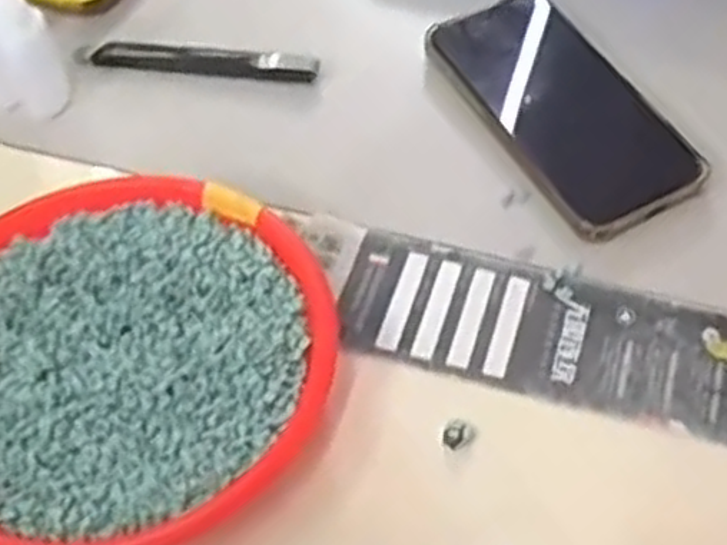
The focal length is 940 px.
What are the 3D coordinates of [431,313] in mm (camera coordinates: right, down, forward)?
(32, 19, 435)

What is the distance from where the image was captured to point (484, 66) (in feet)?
1.724

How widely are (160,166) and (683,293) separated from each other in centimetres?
27.1

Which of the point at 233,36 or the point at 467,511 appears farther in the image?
the point at 233,36

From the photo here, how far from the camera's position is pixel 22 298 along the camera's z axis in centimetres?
42.9

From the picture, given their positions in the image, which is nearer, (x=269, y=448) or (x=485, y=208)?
(x=269, y=448)

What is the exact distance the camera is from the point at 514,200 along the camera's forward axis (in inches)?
18.51

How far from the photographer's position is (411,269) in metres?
0.449

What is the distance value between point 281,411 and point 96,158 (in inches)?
7.53

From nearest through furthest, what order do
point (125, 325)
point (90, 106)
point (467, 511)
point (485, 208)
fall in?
point (467, 511) < point (125, 325) < point (485, 208) < point (90, 106)

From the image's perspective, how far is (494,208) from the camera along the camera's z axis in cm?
47.1

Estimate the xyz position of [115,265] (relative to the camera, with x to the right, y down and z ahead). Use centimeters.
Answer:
(-11.0, -0.3, 43.8)

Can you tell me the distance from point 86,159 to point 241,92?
8.8 centimetres

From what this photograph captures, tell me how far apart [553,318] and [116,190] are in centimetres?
21.1

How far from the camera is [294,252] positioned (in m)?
0.432

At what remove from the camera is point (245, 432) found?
385 millimetres

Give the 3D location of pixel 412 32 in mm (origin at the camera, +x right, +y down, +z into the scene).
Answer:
(29, -138, 542)

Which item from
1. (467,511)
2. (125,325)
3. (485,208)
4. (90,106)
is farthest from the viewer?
(90,106)

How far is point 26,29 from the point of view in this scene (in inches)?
19.26

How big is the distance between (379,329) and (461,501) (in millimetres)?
90

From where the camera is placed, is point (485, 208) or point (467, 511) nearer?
point (467, 511)

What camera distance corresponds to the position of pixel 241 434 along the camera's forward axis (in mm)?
385

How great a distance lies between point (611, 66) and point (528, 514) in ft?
0.851
